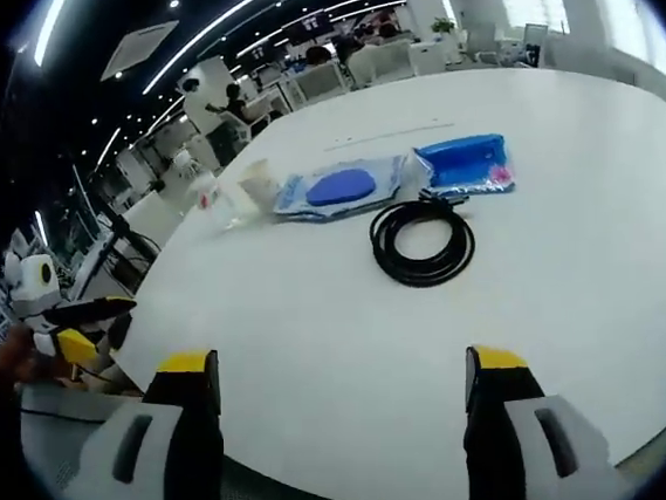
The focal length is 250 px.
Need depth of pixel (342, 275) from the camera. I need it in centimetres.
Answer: 26.9 centimetres.
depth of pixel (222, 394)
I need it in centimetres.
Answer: 21.9 centimetres.
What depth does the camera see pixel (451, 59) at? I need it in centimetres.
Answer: 191.9 centimetres.
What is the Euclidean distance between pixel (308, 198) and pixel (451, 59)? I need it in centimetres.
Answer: 290.2 centimetres.
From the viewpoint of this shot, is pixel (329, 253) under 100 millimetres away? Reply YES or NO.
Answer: NO.
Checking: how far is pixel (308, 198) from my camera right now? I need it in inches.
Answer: 15.0 inches.
